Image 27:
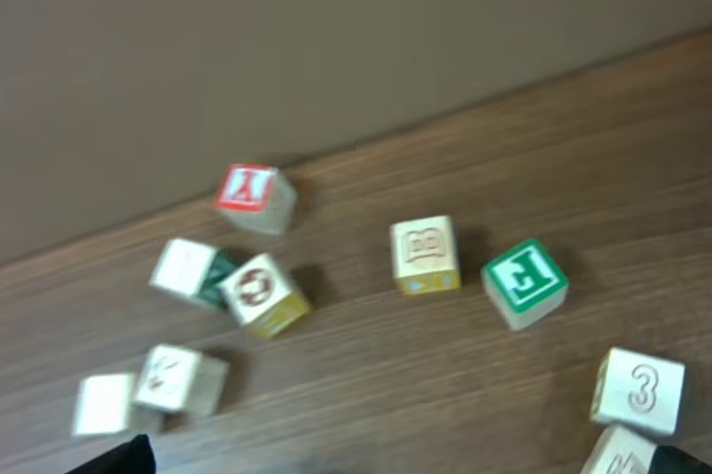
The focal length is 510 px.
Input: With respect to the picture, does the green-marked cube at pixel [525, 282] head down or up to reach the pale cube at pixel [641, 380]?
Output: Down
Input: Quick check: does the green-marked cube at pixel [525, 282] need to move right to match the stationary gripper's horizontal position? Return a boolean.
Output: False
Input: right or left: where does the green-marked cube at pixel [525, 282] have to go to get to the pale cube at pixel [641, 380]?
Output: Right
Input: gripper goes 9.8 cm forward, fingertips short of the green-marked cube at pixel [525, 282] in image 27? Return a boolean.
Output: True
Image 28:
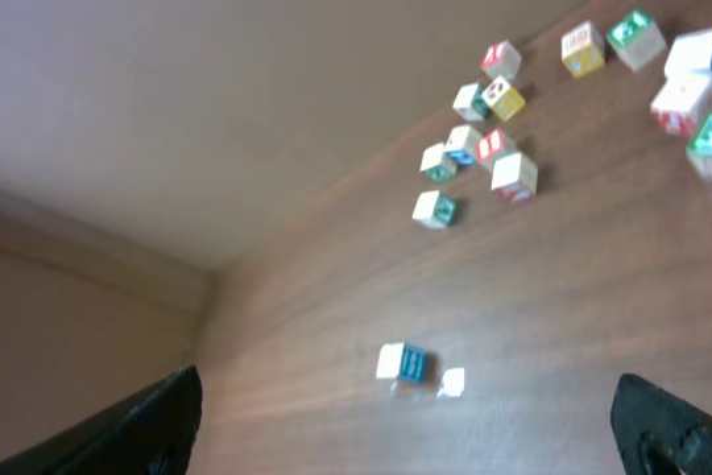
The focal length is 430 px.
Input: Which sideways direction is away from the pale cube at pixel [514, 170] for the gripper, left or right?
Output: Left
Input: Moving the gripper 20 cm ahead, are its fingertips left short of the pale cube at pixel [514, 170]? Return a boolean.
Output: True
